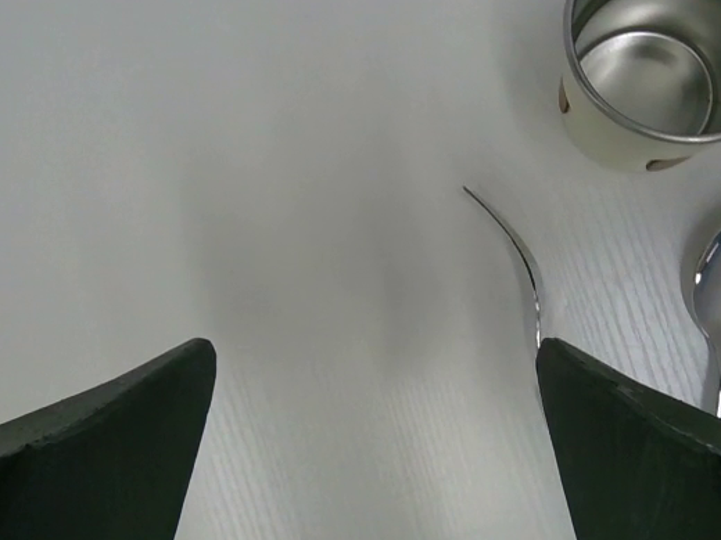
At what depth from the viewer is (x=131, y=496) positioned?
0.10 m

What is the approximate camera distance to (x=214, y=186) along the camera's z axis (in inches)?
11.33

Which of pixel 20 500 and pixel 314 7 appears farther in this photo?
pixel 314 7

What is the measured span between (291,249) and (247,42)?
0.11 m

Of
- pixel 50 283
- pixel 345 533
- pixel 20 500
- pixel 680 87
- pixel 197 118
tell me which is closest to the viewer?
pixel 20 500

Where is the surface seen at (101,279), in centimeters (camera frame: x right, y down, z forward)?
(-14.2, 0.5, 30.6)

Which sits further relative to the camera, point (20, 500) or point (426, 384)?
point (426, 384)

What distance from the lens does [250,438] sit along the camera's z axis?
28.1 cm

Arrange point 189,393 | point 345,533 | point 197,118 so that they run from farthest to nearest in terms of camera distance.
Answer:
point 197,118 → point 345,533 → point 189,393

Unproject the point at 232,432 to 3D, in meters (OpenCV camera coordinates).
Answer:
(-0.066, 0.084, 0.284)

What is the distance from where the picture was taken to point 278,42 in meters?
0.28

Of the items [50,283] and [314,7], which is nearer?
[314,7]

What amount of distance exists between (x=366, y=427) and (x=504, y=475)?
6.9 cm

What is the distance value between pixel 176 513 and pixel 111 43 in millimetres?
274

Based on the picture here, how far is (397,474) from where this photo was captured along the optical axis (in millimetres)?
261

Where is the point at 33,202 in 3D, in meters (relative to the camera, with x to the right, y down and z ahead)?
(-0.187, -0.039, 0.319)

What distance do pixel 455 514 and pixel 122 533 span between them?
0.19 meters

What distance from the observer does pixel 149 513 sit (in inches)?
4.31

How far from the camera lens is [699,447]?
0.243 feet

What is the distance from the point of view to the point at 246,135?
0.929 feet

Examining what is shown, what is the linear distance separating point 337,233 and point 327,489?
0.13 m

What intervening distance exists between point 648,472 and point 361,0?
251mm

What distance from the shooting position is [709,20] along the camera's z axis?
0.21 metres
